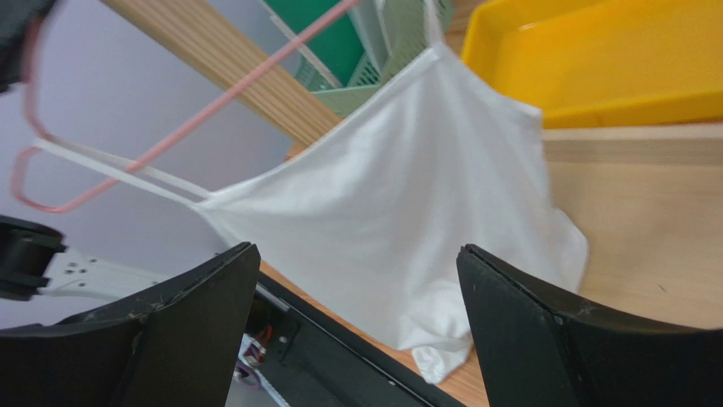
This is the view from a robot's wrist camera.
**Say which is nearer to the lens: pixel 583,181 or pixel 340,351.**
Pixel 583,181

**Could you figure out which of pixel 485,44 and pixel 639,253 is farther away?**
Pixel 485,44

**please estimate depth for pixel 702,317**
30.5 cm

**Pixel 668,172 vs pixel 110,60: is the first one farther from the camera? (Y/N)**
N

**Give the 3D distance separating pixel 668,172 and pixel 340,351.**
45.6 cm

